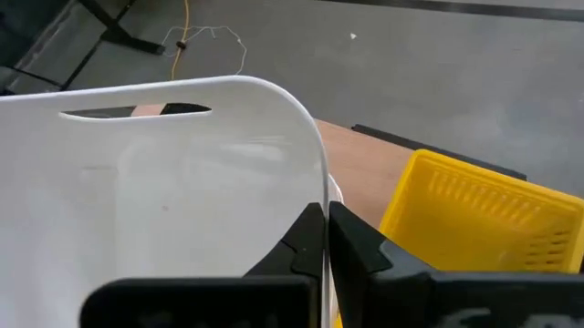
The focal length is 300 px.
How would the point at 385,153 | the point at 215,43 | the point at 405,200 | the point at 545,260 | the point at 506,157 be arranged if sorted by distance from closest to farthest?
the point at 545,260, the point at 405,200, the point at 385,153, the point at 506,157, the point at 215,43

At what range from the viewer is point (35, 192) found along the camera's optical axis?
15.0 centimetres

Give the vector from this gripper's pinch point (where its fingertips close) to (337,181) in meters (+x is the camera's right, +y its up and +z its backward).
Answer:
(0.031, 0.001, -0.212)

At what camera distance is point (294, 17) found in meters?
1.896

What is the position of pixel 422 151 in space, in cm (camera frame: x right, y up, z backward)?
(9.9, 1.1, -23.5)

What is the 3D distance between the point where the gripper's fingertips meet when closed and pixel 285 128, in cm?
4.4

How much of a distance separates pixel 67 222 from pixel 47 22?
137.20 inches

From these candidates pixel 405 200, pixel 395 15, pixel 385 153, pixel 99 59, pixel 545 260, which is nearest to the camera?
pixel 545 260

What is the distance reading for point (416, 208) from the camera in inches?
11.21

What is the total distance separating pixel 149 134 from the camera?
14.9 centimetres

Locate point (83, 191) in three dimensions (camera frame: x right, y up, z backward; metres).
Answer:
(-0.117, -0.014, -0.159)

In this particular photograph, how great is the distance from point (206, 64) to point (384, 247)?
2098mm

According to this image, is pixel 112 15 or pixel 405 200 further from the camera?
pixel 112 15

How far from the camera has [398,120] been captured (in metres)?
1.411

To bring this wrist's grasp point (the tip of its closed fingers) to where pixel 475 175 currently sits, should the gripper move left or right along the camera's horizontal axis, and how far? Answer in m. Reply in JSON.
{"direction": "right", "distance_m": 0.125}

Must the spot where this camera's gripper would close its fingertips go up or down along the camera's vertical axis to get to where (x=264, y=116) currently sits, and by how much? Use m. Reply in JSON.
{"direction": "up", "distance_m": 0.040}

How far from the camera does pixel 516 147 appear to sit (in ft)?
3.999

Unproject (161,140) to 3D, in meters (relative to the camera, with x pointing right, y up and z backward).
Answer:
(-0.069, 0.012, -0.149)

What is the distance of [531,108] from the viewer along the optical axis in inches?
49.71

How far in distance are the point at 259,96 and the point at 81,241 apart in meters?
0.131

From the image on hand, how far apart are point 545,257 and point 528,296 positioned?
0.782 ft

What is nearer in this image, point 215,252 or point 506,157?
point 215,252

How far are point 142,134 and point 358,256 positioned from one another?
0.129 meters

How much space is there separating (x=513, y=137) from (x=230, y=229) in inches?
56.71

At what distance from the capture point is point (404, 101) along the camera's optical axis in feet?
4.729

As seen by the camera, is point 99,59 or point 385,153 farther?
point 99,59

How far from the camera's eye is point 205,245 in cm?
15.8
